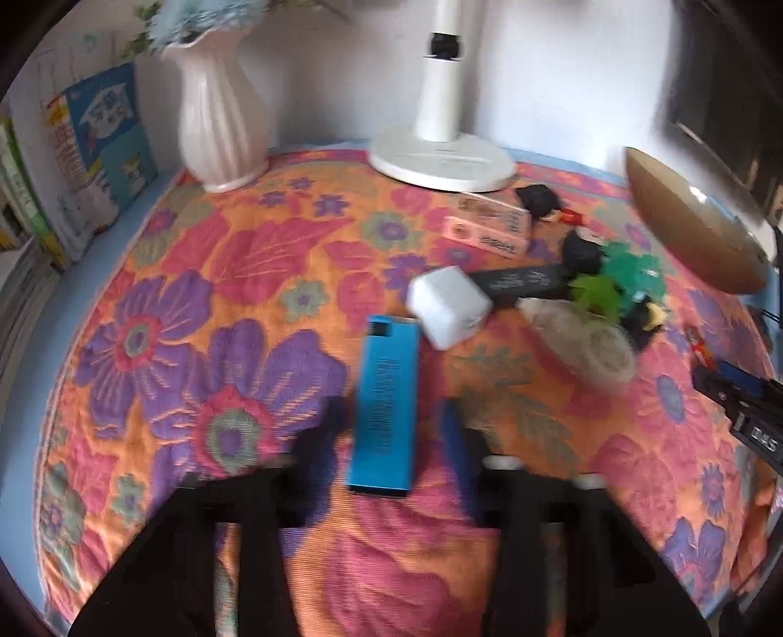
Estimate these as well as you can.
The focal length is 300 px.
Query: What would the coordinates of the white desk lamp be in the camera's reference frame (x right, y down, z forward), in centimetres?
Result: (4.5, -16.6, 25.6)
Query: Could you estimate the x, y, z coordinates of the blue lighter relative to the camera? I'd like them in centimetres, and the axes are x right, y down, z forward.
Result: (-0.1, 4.0, 10.9)
